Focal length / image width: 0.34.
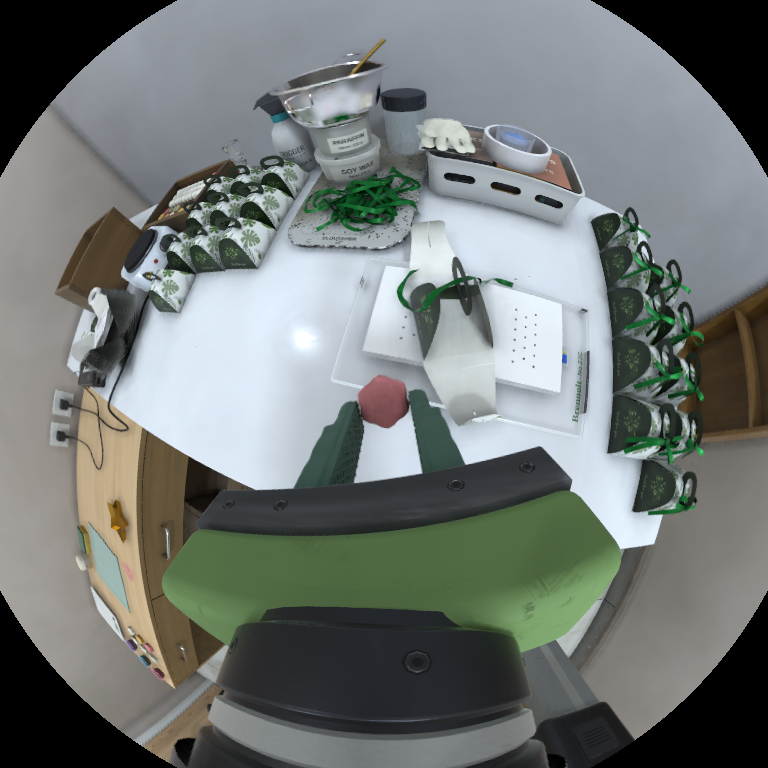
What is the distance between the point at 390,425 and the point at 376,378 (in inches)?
1.30

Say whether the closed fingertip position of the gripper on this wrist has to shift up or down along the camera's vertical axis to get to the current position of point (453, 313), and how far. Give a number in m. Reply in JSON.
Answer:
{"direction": "up", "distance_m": 0.085}

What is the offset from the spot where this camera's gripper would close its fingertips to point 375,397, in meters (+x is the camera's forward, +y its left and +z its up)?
(-0.010, 0.007, 0.010)

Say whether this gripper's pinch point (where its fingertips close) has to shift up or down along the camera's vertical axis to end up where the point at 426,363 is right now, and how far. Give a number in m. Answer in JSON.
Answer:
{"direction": "up", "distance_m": 0.037}

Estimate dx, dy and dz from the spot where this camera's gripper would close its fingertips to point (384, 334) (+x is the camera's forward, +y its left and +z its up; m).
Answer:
(0.055, 0.001, 0.065)

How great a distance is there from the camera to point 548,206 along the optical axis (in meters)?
0.25

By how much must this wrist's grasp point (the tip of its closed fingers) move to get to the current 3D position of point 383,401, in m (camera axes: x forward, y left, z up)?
(-0.010, 0.002, 0.008)

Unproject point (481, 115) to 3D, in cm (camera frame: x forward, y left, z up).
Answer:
(27.5, -17.8, 49.1)

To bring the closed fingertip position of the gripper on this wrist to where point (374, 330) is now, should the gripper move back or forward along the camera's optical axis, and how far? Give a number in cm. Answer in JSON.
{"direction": "forward", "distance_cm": 5.7}

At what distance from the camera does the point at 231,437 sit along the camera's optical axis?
0.874 ft

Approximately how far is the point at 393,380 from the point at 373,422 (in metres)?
0.03

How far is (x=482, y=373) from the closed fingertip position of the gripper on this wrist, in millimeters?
98

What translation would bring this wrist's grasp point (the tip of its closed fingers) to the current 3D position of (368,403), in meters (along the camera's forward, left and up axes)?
(-0.009, 0.012, 0.006)

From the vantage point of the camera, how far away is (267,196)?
0.931 ft

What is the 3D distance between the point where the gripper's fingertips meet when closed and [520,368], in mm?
133

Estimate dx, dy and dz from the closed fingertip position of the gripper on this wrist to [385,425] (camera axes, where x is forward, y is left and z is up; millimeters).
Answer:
(-9, 0, -9)

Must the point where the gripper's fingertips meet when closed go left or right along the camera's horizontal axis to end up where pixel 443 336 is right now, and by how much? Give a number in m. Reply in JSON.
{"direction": "right", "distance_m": 0.053}

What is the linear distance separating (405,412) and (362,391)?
32 mm

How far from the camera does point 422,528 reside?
2.05 inches

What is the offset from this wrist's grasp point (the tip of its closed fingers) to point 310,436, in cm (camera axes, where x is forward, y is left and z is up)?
(7.2, 7.6, -3.4)
